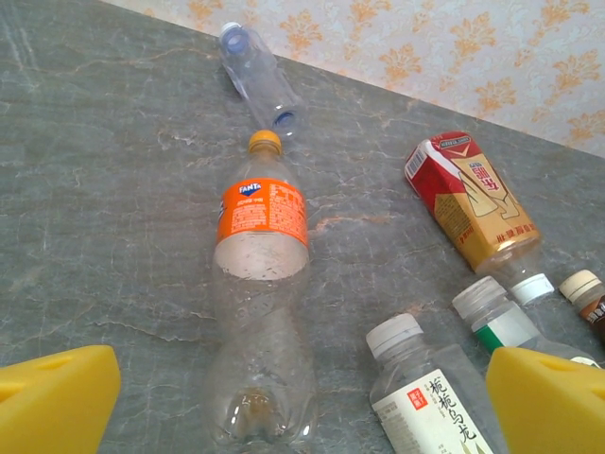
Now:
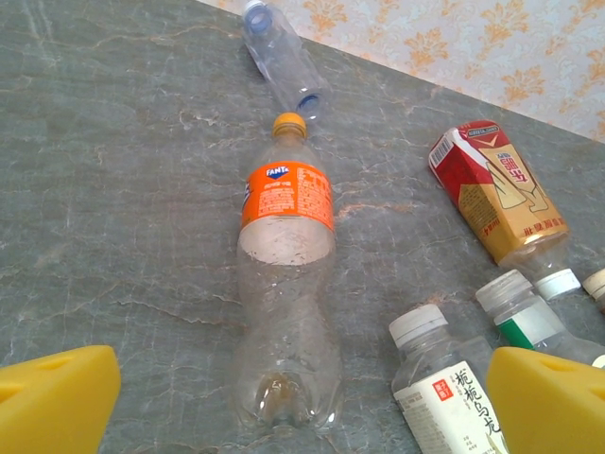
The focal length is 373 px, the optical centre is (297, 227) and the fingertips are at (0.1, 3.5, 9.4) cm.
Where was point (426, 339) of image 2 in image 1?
[402, 348]
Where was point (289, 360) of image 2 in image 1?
[260, 374]
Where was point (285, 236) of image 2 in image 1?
[257, 252]
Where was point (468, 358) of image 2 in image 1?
[444, 366]
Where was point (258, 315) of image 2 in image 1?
[232, 331]
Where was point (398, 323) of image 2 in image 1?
[374, 334]
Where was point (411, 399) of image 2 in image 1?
[387, 409]
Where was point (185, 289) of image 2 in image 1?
[162, 308]
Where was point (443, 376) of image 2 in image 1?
[418, 385]
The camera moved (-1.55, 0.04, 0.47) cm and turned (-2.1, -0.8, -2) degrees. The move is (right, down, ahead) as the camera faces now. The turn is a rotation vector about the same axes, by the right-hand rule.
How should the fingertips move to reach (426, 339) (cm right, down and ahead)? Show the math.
Same point in image 1: (402, 348)
Lens distortion: small
Without the rotation = (402, 348) rotated by (2.1, 0.8, 2) degrees = (402, 337)
Shift in x = 402 - 426 = -24 px
Pixels from centre = 402 - 297 = 105 px
Depth = (focal length * move right - pixels from centre * move ahead) / shift = (373 * (-1.55) - 105 * 0.47) / (-24) = (-578.15 - 49.35) / (-24) = -627.5 / (-24) = 26.1 cm
Right of the camera = (x - centre x) * depth / focal length = (426 - 297) * 26.1 / 373 = 9.0 cm
Down from the camera = (y - centre y) * depth / focal length = (339 - 227) * 26.1 / 373 = 7.8 cm
Offset = (right, down, depth) - fingertips = (9.0, 7.8, 26.1) - (0.1, 3.5, 9.4) = (8.9, 4.3, 16.7) cm
Between the fingers? no
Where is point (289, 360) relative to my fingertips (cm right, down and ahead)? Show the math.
Same point in image 1: (260, 374)
Lens distortion: small
Without the rotation = (260, 374) rotated by (2.1, 0.8, 2) degrees = (261, 357)
Shift in x = 261 - 289 = -28 px
Pixels from centre = 261 - 297 = -36 px
Depth = (focal length * move right - pixels from centre * move ahead) / shift = (373 * (-1.55) - (-36) * 0.47) / (-28) = (-578.15 - (-16.92)) / (-28) = -561.23 / (-28) = 20.0 cm
Right of the camera = (x - centre x) * depth / focal length = (289 - 297) * 20.0 / 373 = -0.4 cm
Down from the camera = (y - centre y) * depth / focal length = (360 - 227) * 20.0 / 373 = 7.1 cm
Offset = (right, down, depth) - fingertips = (-0.4, 7.1, 20.0) - (0.1, 3.5, 9.4) = (-0.5, 3.6, 10.6) cm
Between the fingers? no
